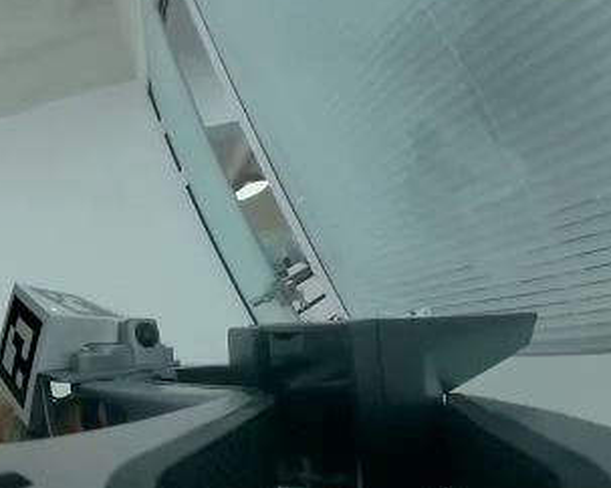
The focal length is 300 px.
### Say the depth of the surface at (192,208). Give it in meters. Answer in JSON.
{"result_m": 1.682}

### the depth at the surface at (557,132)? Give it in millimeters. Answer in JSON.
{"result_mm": 280}

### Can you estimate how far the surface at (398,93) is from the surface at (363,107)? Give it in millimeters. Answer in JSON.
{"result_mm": 80}

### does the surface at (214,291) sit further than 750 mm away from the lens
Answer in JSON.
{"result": true}

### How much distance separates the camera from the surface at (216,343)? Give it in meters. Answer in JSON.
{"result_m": 1.584}

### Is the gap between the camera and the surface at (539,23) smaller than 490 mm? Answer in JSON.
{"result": true}

